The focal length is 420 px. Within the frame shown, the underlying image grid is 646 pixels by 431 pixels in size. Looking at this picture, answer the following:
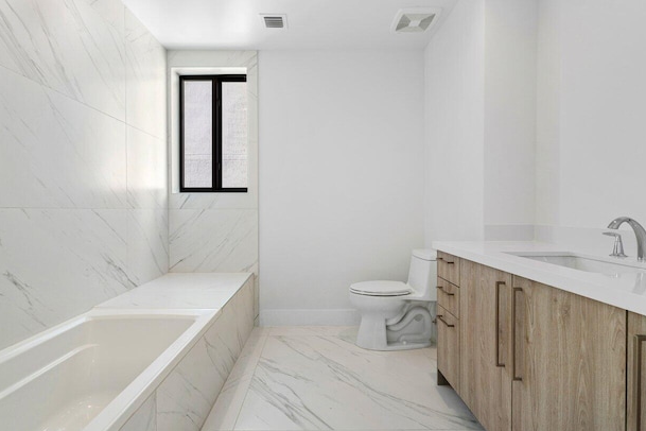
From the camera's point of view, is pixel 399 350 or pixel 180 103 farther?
pixel 180 103

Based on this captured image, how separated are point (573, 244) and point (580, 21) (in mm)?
1042

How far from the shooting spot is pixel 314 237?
3.50 metres

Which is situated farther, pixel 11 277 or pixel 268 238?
pixel 268 238

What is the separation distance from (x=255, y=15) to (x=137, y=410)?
2554 mm

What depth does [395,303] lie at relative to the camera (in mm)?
2896

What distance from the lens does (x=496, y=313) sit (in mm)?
1514

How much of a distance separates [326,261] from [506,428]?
7.10 ft

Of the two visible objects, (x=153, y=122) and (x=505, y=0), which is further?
(x=153, y=122)

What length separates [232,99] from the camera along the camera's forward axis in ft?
12.2

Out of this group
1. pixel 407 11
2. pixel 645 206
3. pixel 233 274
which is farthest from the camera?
pixel 233 274

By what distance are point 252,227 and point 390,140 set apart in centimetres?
136

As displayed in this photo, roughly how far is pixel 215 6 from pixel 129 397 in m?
2.46

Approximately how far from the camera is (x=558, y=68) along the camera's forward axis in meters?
2.14

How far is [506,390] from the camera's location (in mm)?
1450

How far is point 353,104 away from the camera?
3.50 m

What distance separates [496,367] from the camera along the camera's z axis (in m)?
1.53

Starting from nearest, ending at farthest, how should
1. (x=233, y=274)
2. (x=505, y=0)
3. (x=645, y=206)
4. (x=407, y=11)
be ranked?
(x=645, y=206), (x=505, y=0), (x=407, y=11), (x=233, y=274)

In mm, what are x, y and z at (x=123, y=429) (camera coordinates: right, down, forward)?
(-524, 562, 1094)

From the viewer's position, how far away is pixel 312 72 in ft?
11.4

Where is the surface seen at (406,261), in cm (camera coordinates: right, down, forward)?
(70, 39, 350)

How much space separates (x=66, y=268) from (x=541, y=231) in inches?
95.9

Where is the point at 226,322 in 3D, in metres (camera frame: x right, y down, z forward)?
(-0.57, 0.63, 2.45)
